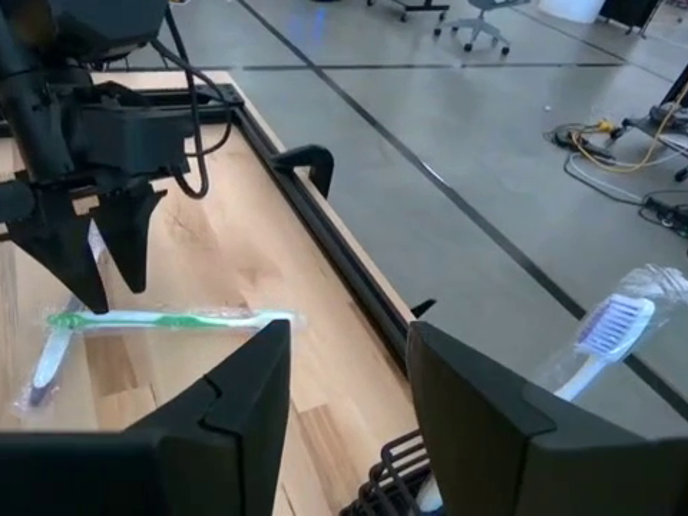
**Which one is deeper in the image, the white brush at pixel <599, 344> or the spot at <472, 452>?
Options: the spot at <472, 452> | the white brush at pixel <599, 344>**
the white brush at pixel <599, 344>

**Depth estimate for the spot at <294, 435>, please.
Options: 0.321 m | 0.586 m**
0.321 m

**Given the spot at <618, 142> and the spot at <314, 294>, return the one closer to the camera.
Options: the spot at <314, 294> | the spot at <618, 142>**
the spot at <314, 294>

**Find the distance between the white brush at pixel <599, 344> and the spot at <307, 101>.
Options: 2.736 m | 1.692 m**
2.736 m

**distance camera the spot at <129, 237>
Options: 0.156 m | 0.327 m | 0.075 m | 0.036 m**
0.327 m

